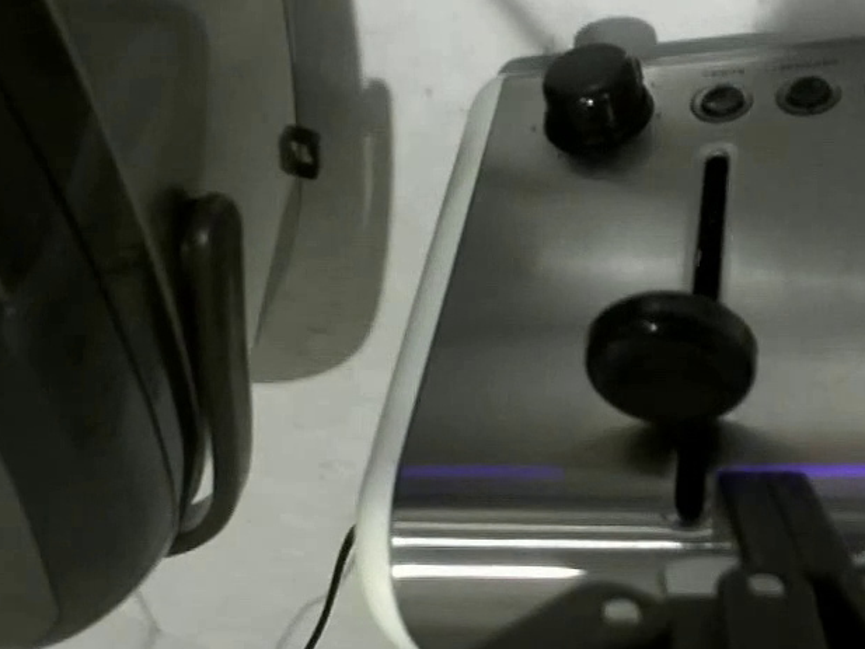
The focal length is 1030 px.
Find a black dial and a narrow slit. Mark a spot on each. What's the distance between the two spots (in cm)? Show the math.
Black dial: at (595, 96), depth ~ 25.8 cm
Narrow slit: at (710, 224), depth ~ 25.1 cm
Difference across the image ~ 4.4 cm
Depth difference = 25.8 - 25.1 = 0.7 cm
Total distance = sqrt(difference across the image**2 + depth difference**2) = sqrt(4.4**2 + 0.7**2) = 4.5 cm
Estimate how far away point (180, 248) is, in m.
0.226
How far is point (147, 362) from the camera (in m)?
0.226
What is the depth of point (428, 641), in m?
0.226
